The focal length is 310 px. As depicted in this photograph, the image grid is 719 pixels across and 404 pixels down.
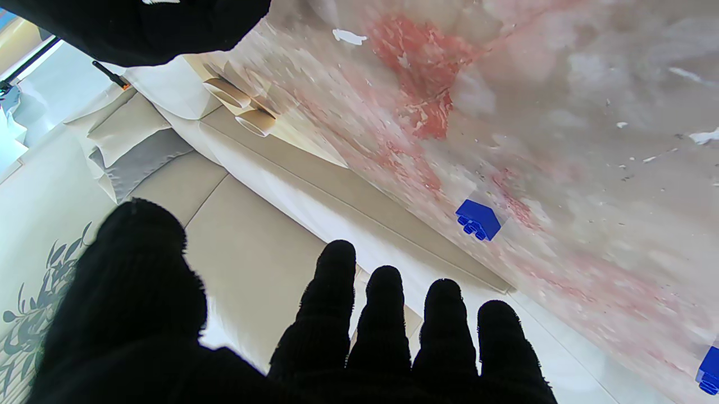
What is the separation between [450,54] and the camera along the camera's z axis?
16.5cm

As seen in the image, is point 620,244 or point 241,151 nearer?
point 620,244

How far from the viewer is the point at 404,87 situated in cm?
22.2

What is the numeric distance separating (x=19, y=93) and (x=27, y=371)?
7.936 feet

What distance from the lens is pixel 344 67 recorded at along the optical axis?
0.860 ft

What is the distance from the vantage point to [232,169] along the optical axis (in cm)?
62.4

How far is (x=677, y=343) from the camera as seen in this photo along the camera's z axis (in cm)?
23.4

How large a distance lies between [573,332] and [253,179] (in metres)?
0.56

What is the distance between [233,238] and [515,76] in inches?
21.51

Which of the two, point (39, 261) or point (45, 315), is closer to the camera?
point (45, 315)

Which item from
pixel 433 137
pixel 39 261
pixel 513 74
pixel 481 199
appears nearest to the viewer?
pixel 513 74

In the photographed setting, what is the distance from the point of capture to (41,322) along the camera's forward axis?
0.57 meters

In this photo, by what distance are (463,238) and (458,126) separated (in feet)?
0.75

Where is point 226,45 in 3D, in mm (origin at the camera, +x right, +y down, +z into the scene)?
(-82, -97, 183)

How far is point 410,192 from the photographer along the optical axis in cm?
41.1

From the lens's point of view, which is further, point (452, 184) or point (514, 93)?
point (452, 184)

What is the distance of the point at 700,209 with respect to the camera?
13.3 centimetres

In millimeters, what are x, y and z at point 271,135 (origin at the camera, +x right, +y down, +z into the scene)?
(-193, -150, 643)

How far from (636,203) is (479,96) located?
0.10 meters

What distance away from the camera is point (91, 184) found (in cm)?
71.6

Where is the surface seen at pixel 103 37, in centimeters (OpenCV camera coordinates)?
(-13.3, -8.6, 15.5)

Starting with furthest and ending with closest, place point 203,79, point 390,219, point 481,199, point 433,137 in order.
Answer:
1. point 203,79
2. point 390,219
3. point 481,199
4. point 433,137

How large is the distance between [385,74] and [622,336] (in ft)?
1.10
